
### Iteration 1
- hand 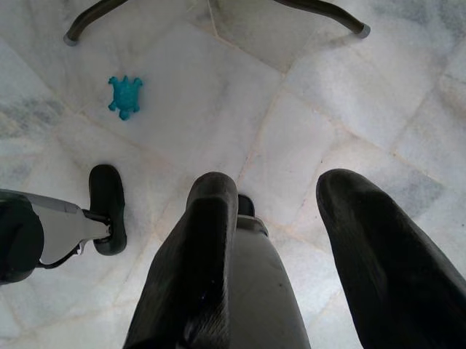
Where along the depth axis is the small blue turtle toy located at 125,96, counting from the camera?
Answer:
0.612 m
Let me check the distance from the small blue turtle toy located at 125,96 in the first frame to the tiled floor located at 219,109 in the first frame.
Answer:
0.197 m

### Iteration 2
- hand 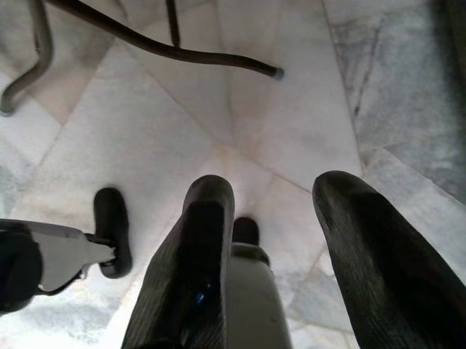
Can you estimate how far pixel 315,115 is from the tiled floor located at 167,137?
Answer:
0.328 m
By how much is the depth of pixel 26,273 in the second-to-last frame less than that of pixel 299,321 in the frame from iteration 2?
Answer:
0.311 m
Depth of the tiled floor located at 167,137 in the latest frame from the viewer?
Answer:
0.651 m
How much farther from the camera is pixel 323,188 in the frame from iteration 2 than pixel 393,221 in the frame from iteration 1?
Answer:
0.027 m
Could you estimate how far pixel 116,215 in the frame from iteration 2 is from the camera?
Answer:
0.623 m
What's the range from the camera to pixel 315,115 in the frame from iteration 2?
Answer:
0.646 m
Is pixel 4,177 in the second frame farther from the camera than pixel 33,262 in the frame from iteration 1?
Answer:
yes
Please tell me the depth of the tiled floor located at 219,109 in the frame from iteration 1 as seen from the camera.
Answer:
0.620 m
